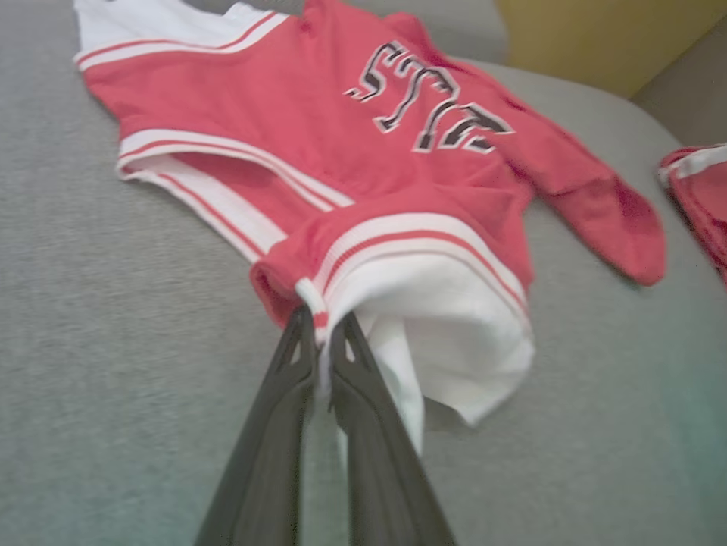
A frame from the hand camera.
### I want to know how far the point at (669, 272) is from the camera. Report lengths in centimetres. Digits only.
30.8

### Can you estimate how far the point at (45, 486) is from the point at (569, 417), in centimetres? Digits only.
22.2

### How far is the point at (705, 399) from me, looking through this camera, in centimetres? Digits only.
25.8

